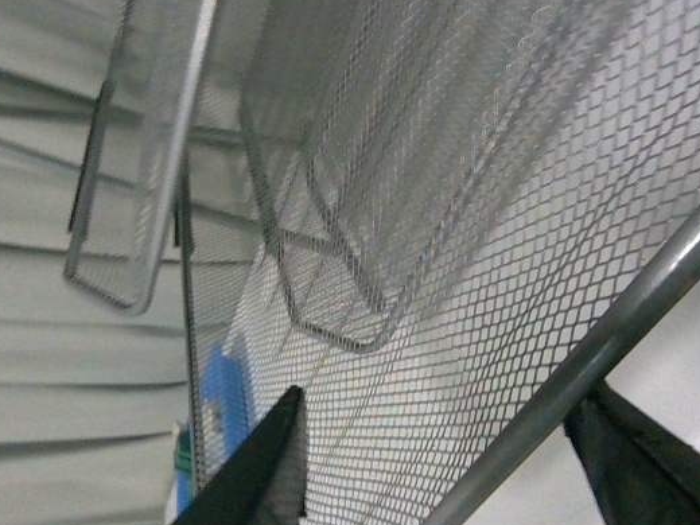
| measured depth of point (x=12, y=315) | 59.4 centimetres |
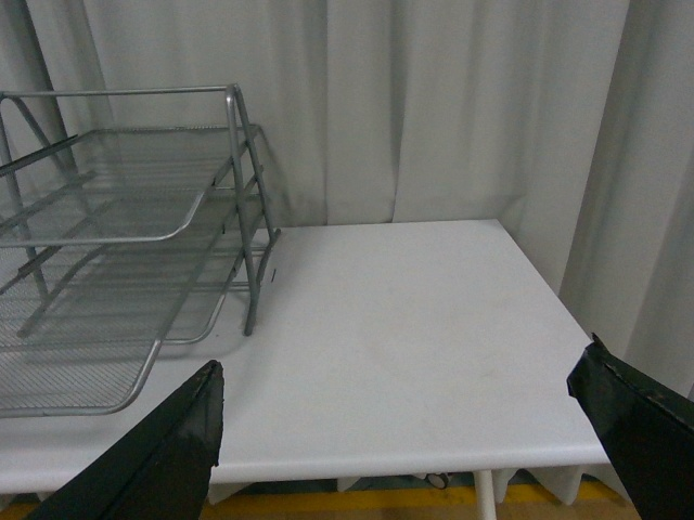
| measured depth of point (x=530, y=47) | 62.7 centimetres |
